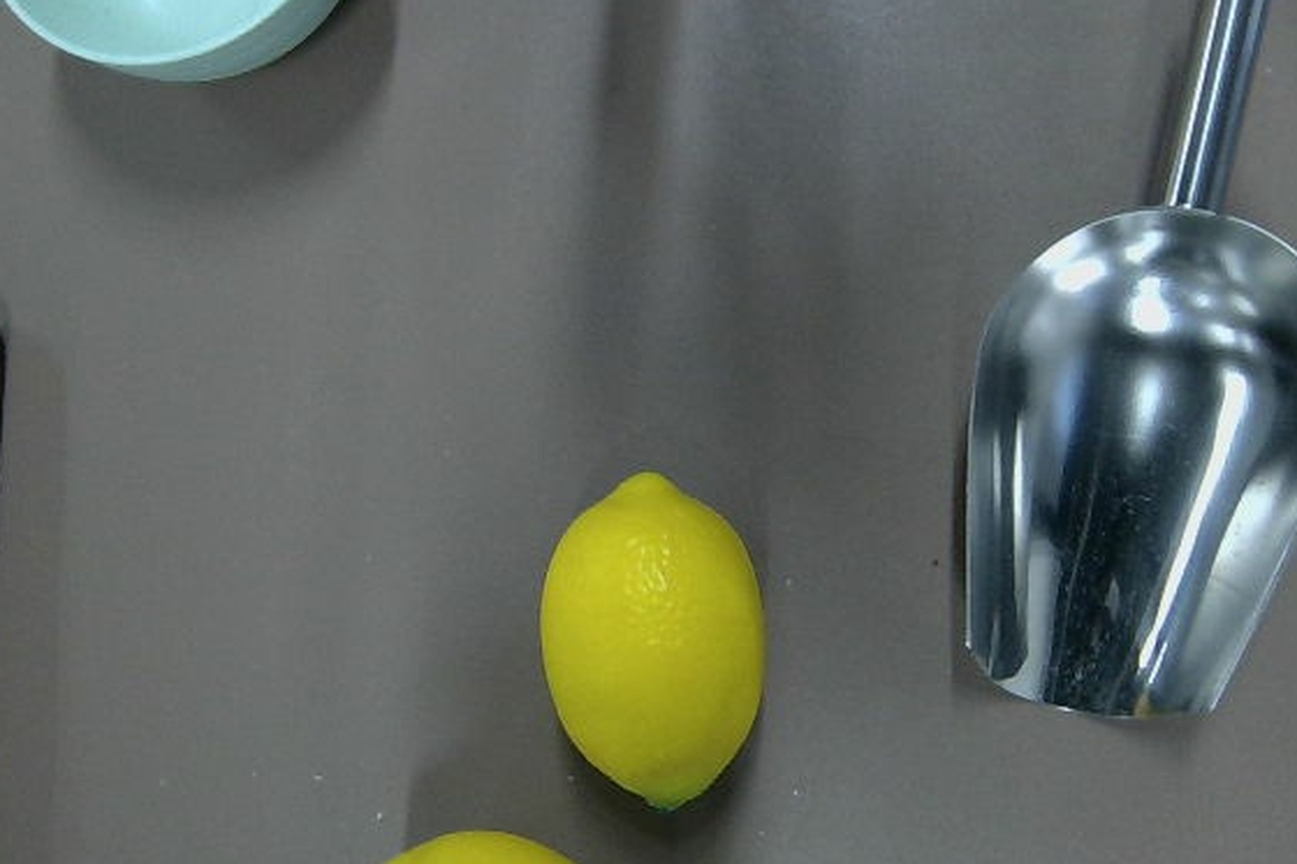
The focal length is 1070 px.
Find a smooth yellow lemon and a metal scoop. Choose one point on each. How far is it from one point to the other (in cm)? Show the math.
Smooth yellow lemon: pixel (654, 612), depth ≈ 28.4 cm
Metal scoop: pixel (1156, 404), depth ≈ 30.6 cm
Gap in the image plane ≈ 15.5 cm
Depth gap = 30.6 - 28.4 = 2.2 cm
Distance = √(gap in the image plane² + depth gap²) = √(15.5² + 2.2²) = 15.7 cm
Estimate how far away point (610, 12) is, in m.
0.380
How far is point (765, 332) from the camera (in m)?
0.355
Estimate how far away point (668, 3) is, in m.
0.377
